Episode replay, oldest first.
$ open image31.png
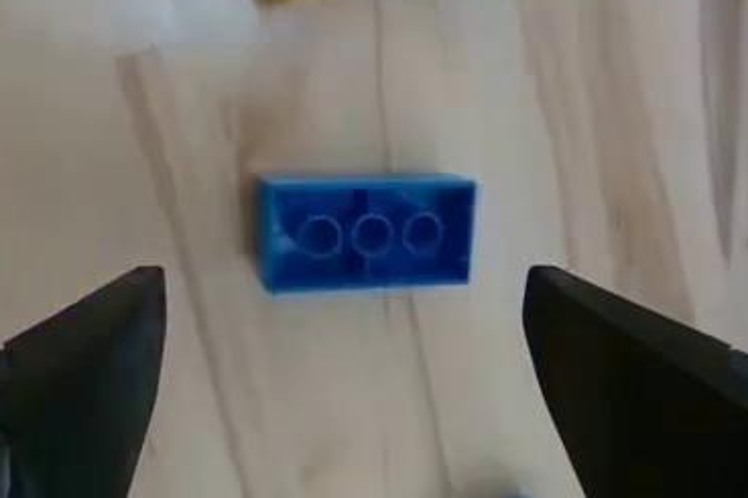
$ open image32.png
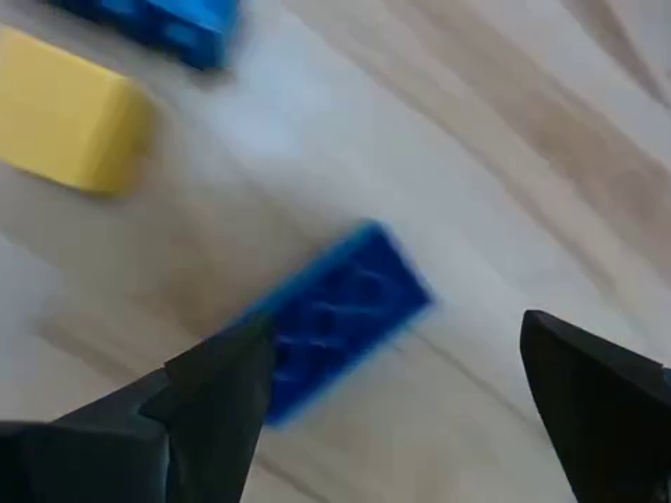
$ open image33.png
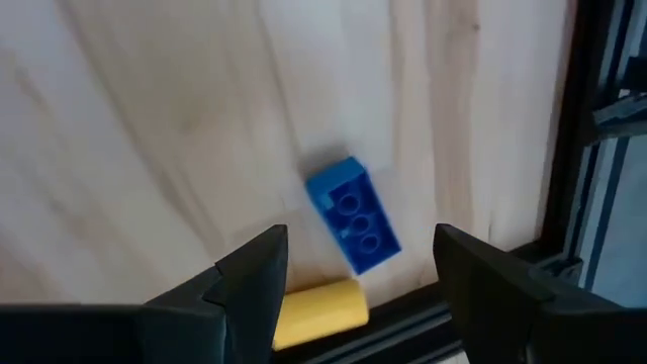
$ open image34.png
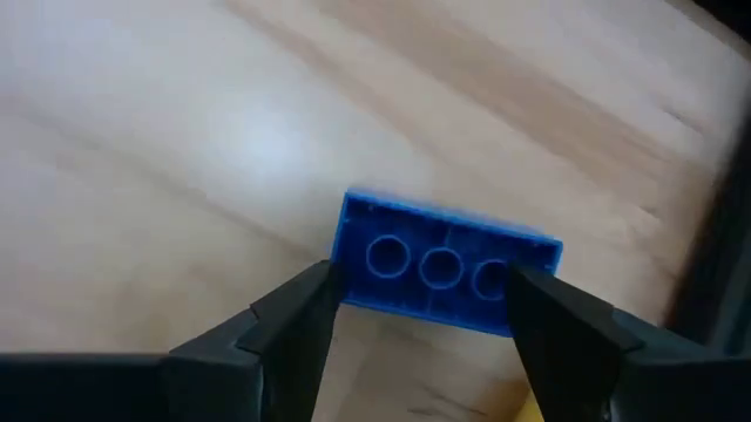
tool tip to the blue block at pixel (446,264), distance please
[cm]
0.9 cm from the fingertips.
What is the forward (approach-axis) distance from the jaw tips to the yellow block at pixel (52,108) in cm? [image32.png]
1.6 cm along the approach axis.
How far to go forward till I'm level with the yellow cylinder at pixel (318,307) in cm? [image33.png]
The yellow cylinder at pixel (318,307) is 6.6 cm ahead.
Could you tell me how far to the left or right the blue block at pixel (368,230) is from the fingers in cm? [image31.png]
1.5 cm right.
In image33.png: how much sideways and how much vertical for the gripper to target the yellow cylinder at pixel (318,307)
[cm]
Translate 1.6 cm left and 8.6 cm down.
